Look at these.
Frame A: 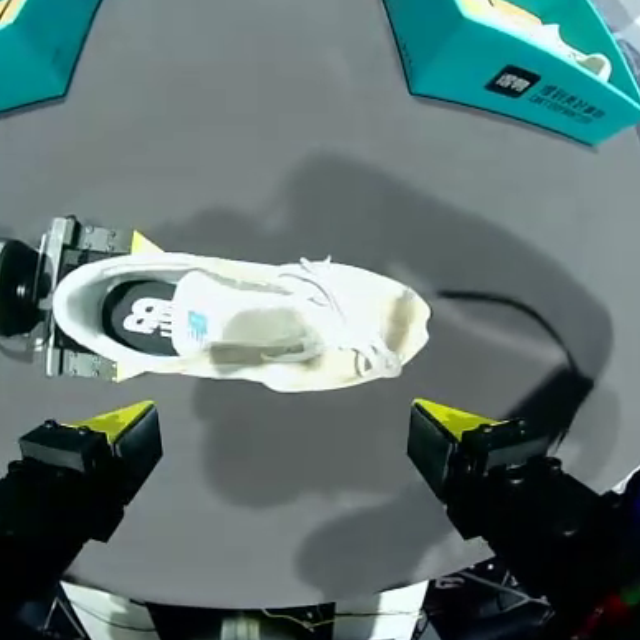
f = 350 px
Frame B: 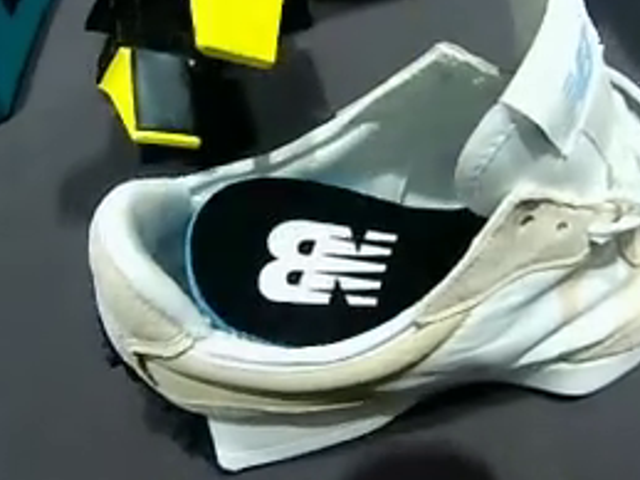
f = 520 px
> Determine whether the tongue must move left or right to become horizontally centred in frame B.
left
